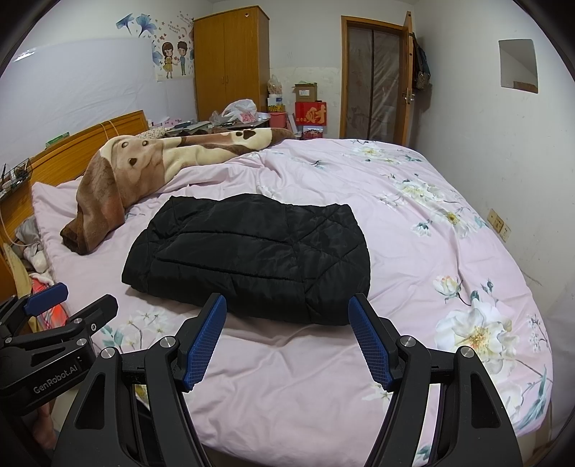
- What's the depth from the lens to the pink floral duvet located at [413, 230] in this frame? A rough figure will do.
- About 56 cm.
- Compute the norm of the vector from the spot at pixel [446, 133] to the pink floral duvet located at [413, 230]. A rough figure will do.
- About 183 cm.
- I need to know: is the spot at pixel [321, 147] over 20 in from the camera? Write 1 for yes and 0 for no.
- 1
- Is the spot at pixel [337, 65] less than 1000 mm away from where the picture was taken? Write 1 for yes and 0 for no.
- 0
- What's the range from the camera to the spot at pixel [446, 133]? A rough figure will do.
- About 153 cm.
